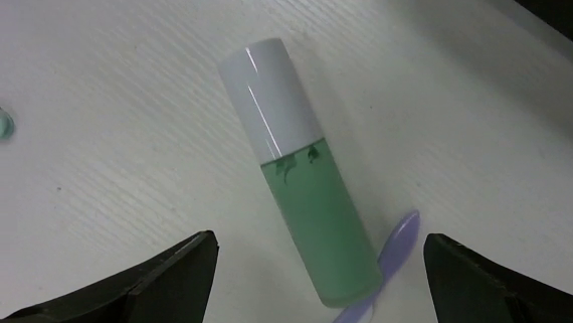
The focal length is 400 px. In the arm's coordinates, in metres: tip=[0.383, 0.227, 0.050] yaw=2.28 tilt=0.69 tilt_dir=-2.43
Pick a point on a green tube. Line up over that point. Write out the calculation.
Green tube: pixel (305, 181)
Going straight down, the gripper lands at: (319, 229)
Gap right in the picture ≈ -0.006 m
Gap up in the picture ≈ 0.021 m
Picture right, in the arm's axes = (cos(yaw), sin(yaw)) = (cos(2.28), sin(2.28)) = (-0.651, 0.759)
Picture up, in the arm's axes = (-sin(yaw), cos(yaw)) = (-0.759, -0.651)
Move = gap right × picture right + gap up × picture up = -0.006 × (-0.651, 0.759) + 0.021 × (-0.759, -0.651) = (-0.012, -0.018) m
Goal = tip + move = (0.383, 0.227) + (-0.012, -0.018) = (0.371, 0.209) m
Length of the move = √((-0.012)² + (-0.018)²) = 0.022 m
Already lined up (within 0.02 m)? 0.022 ≥ 0.02, so no
